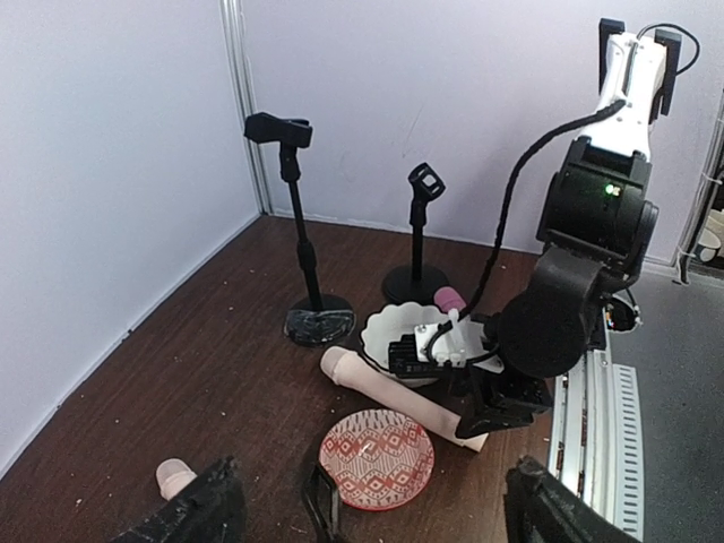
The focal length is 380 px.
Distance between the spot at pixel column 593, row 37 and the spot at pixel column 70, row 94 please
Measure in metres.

Around 0.882 metres, point to point.

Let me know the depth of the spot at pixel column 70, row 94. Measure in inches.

17.0 inches, roughly.

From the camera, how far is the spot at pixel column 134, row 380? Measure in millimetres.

518 millimetres from the camera.

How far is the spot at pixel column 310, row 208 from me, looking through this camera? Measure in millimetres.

It's about 959 millimetres away.

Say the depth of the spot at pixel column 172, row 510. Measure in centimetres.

The depth is 6.2 centimetres.

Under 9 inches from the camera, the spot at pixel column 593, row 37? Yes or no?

no

